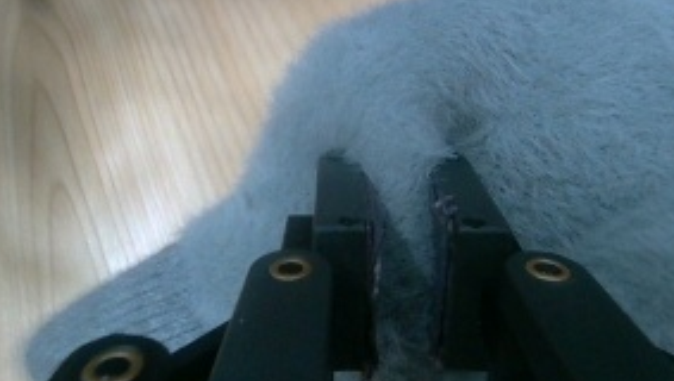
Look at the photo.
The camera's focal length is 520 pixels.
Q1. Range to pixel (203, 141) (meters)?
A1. Close to 0.198 meters.

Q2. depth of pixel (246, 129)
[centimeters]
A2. 19.9 centimeters.

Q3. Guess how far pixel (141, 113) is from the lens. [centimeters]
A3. It's about 20.4 centimeters away.

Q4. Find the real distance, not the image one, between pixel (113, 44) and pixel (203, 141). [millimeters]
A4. ~65 millimeters

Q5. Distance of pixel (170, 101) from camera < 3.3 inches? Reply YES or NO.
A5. NO

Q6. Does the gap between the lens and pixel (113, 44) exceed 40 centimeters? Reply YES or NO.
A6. NO

